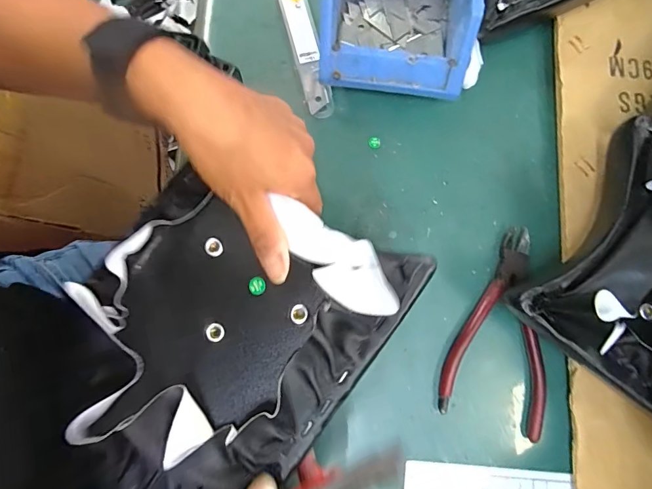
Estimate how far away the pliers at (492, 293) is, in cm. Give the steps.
Edge pixels: (520, 229), (536, 443)
Physical span across the view ≈ 16.8 cm
Span in pixels = √((536 - 520)² + (443 - 229)²) = 215 px
Focal length ≈ 400 px
Distance from the camera = focal length · physical span / span in pixels = 400 · 16.8 / 215 = 31.3 cm
